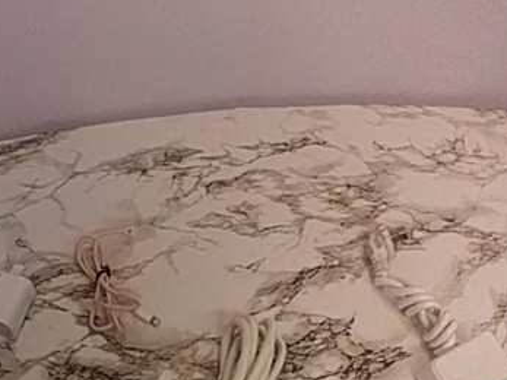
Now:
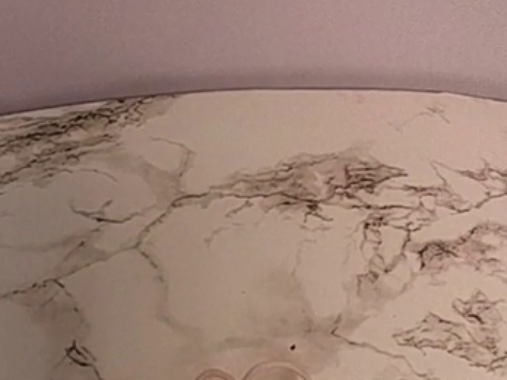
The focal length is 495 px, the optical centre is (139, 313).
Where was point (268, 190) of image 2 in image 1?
[120, 167]
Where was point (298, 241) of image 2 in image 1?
[134, 187]
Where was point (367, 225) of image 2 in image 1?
[175, 177]
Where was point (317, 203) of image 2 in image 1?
[147, 170]
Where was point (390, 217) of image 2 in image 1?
[189, 172]
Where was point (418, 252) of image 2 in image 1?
[205, 186]
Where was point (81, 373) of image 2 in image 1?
[22, 250]
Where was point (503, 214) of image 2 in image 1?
[269, 164]
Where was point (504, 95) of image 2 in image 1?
[286, 103]
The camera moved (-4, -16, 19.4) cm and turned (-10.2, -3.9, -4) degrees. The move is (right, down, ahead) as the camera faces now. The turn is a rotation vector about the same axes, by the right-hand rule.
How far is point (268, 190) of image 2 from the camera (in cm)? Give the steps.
Same point in image 1: (120, 167)
Lens distortion: too large to triangulate
Depth: about 24.2 cm
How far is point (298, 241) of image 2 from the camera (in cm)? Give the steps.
Same point in image 1: (134, 187)
Lens distortion: too large to triangulate
Depth: about 23.1 cm
